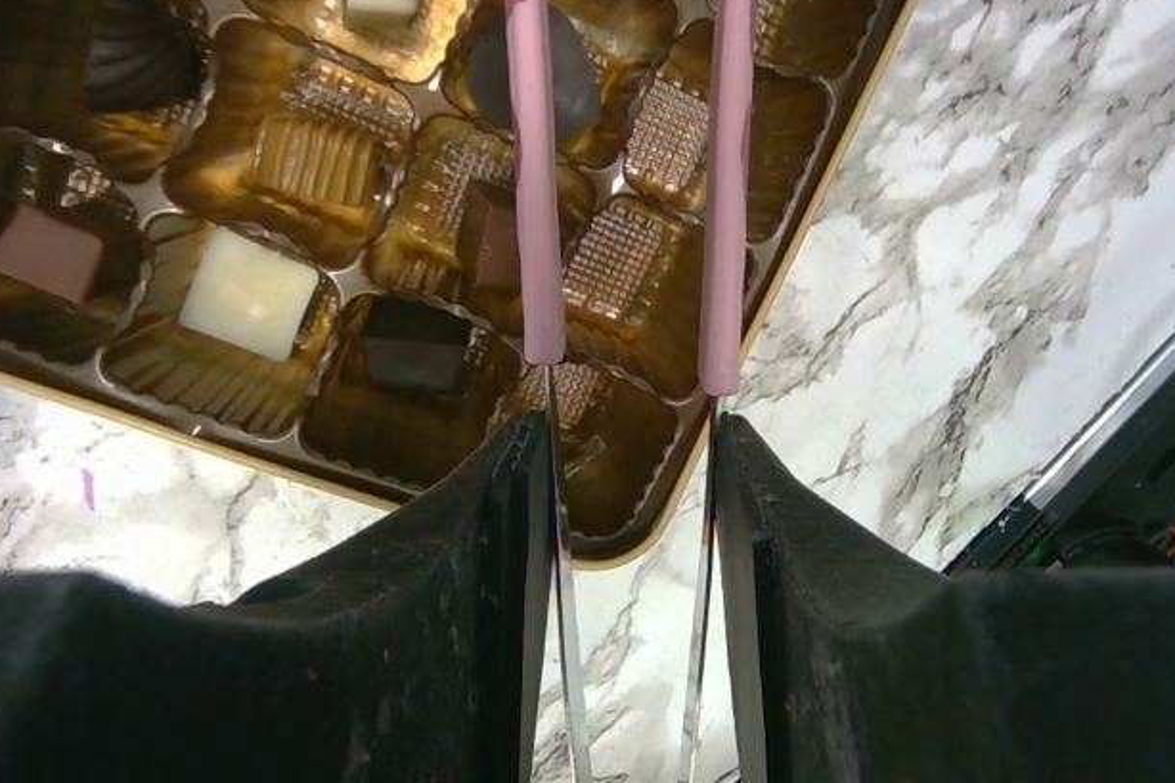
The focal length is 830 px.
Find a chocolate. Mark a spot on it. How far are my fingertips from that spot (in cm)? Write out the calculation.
Where the fingertips would meet: pixel (636, 434), depth ~ 14.9 cm
Chocolate: pixel (43, 255), depth ~ 18.1 cm
Forward = object depth - fingertip depth = 18.1 - 14.9 = 3.2 cm
Right of the fingertips ~ -13.2 cm
Down from the fingertips ~ -3.5 cm
Distance = sqrt(forward**2 + right**2 + down**2) = sqrt(3.2**2 + (-13.2)**2 + (-3.5)**2) = 14.0 cm
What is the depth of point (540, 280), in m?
0.133
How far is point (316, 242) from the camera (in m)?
0.205
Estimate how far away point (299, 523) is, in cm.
24.8
